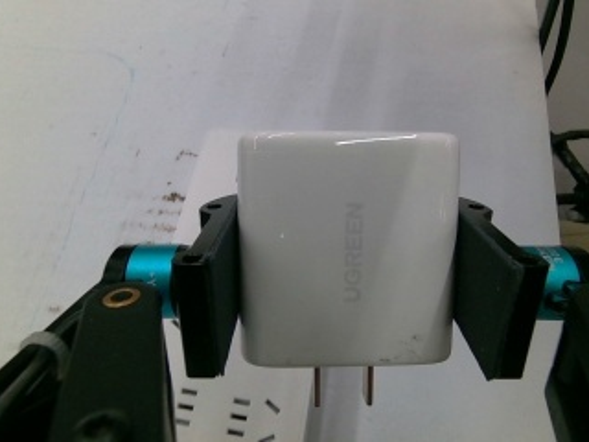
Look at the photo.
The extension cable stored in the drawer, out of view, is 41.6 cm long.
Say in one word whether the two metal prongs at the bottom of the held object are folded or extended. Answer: Extended
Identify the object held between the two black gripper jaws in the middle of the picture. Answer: It is a white UGREEN plug-in charger.
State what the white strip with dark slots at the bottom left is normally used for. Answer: Plugging in electrical devices
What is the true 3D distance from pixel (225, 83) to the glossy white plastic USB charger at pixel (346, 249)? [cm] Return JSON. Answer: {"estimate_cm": 24.1}
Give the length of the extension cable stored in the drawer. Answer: The extension cable in the drawer is 41.6 cm long.
